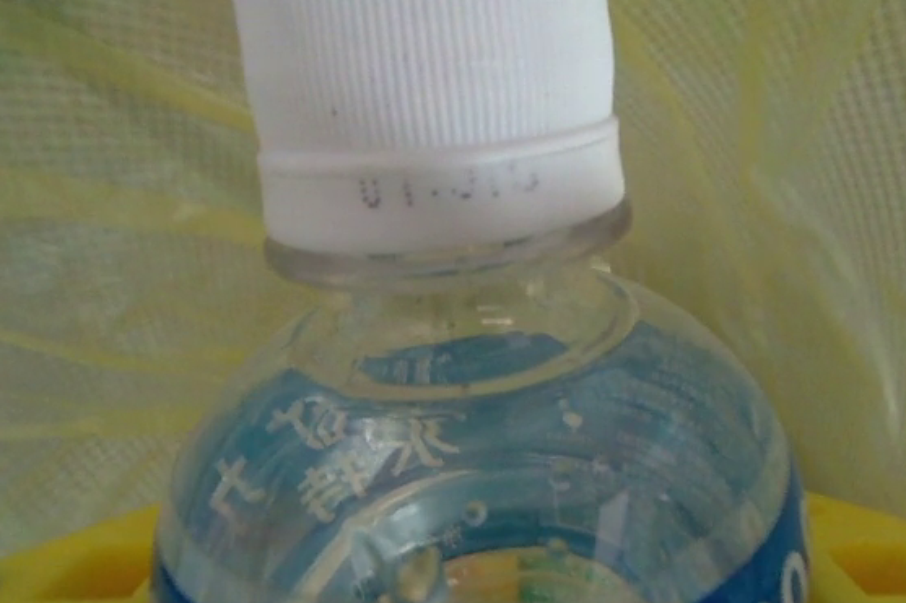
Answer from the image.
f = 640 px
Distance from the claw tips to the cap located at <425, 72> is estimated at 6 cm.
